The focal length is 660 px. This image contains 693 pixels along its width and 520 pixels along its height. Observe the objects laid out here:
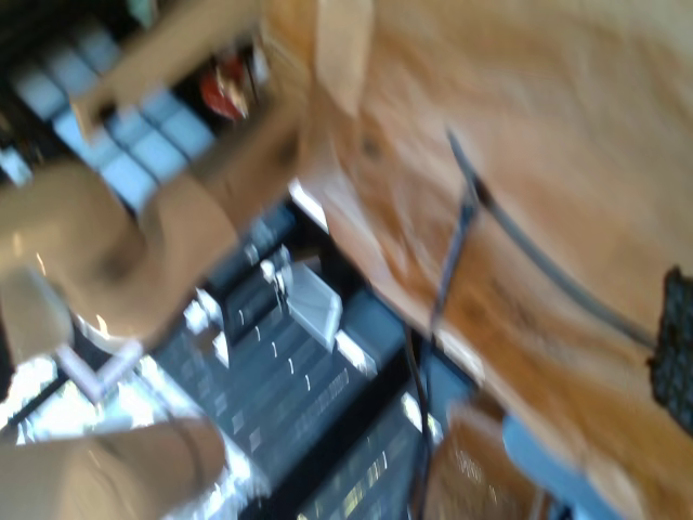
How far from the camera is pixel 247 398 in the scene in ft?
8.850

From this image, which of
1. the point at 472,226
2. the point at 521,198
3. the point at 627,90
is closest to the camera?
the point at 627,90

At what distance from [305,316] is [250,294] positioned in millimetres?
227

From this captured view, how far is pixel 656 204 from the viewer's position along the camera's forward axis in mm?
375

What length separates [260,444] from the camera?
268.8cm

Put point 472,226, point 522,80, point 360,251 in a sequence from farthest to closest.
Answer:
point 360,251 > point 472,226 > point 522,80

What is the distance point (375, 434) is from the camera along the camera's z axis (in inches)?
112.57

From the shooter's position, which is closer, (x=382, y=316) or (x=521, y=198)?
(x=521, y=198)

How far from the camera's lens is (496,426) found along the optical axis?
82.70 inches

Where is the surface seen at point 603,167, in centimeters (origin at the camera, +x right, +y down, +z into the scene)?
(15.0, -5.6, 38.4)

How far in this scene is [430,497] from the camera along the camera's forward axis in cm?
233.9

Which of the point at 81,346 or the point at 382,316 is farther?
the point at 382,316

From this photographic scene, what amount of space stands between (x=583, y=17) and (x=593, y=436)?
386mm

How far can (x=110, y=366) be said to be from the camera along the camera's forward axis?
2.229m

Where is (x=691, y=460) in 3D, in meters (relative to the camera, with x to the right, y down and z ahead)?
(0.269, 0.153, 0.515)

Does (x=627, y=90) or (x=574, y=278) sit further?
(x=574, y=278)

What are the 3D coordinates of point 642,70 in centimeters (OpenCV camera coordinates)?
(14.4, -9.3, 32.2)

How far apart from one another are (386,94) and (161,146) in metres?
2.217

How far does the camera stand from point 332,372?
278.2 centimetres

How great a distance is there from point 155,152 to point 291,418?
1.197 m

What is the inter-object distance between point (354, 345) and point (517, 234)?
236.1cm

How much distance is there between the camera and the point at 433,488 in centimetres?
235.2

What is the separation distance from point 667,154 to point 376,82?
227mm
